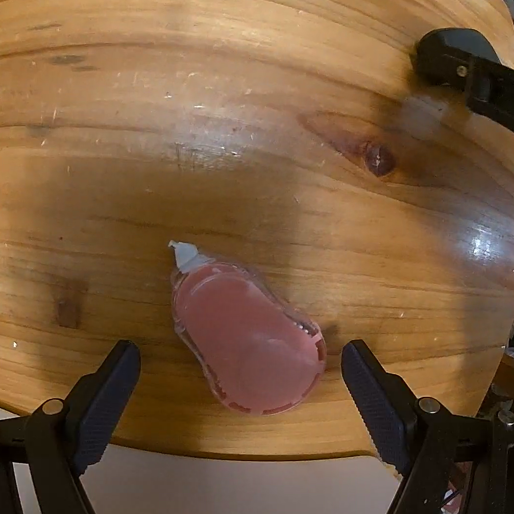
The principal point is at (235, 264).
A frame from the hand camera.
What are the camera-frame x, y, z coordinates of the pink correction-tape dispenser, in centimetres? The axes are x right, y down, z forward.
(0.2, 2.4, 10.2)
